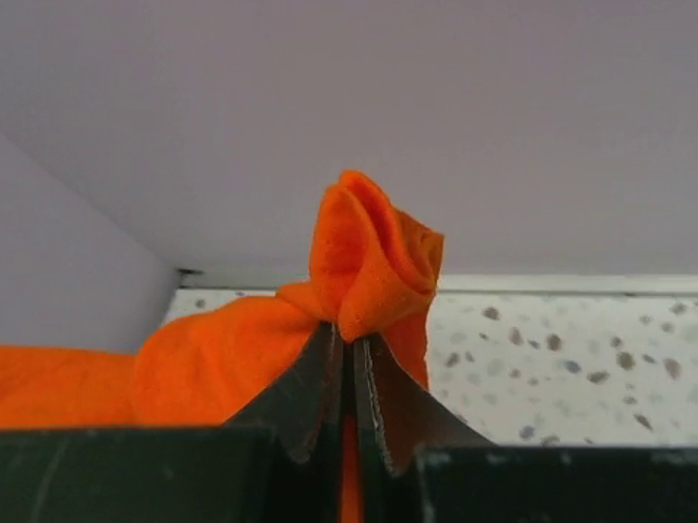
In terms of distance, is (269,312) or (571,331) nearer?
(269,312)

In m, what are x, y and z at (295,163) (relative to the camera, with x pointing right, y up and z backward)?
(-0.055, 0.100, -0.590)

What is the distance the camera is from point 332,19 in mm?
418

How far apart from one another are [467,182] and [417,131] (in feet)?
0.256

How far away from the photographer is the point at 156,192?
2.398 feet

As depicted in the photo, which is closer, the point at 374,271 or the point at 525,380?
the point at 374,271

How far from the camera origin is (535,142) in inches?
18.61

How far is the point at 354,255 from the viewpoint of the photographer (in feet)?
0.424

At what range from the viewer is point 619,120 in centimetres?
42.9

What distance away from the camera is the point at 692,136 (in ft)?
1.390

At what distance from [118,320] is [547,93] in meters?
0.696

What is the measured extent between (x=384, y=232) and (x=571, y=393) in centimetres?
51.6

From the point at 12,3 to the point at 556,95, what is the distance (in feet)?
1.519

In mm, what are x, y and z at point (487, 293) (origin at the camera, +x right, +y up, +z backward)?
(161, -37, -669)

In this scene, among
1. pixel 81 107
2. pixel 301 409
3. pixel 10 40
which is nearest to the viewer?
pixel 301 409

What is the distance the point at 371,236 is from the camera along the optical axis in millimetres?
120

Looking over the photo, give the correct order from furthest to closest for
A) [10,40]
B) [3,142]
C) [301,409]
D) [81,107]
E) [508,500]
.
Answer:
[3,142], [81,107], [10,40], [301,409], [508,500]

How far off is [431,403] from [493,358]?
56.2cm

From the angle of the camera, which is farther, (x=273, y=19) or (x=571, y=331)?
(x=571, y=331)

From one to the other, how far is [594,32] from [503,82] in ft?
0.241

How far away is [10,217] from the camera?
72.7 cm

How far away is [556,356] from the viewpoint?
59.5 centimetres

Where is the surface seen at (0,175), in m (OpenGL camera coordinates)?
(-0.434, 0.108, -0.716)
